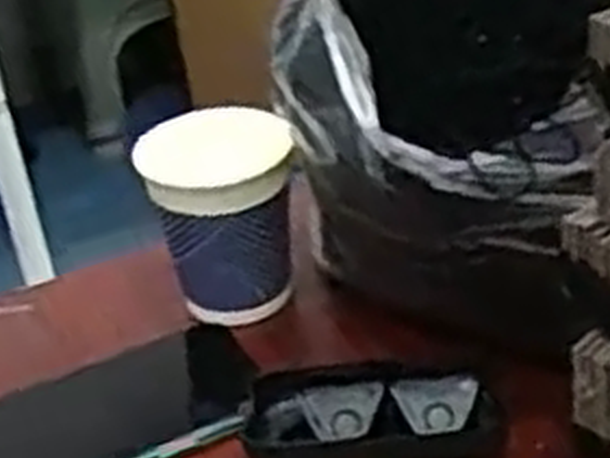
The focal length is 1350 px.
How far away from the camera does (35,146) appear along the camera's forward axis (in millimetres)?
2827

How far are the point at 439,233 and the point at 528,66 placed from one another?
0.253 ft

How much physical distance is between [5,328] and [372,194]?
23.1cm

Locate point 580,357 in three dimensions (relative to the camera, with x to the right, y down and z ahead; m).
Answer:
(0.094, 0.044, 0.451)

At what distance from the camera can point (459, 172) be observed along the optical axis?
51.9 centimetres

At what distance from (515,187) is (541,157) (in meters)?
0.016

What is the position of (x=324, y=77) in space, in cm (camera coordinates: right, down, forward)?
(0.8, -6.3, 56.6)

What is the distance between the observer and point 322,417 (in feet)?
1.926

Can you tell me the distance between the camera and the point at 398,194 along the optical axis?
1.775 ft

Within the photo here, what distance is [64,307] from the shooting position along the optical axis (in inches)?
27.34

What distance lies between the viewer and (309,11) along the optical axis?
57.5cm

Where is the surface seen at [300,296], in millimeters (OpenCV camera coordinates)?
(-2, 33, 670)

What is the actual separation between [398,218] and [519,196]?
0.057 m

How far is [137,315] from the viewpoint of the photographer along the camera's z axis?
670 mm

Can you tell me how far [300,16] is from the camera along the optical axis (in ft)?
1.902

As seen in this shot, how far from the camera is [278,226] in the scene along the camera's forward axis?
0.648 m

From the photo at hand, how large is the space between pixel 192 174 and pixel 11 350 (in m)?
0.130
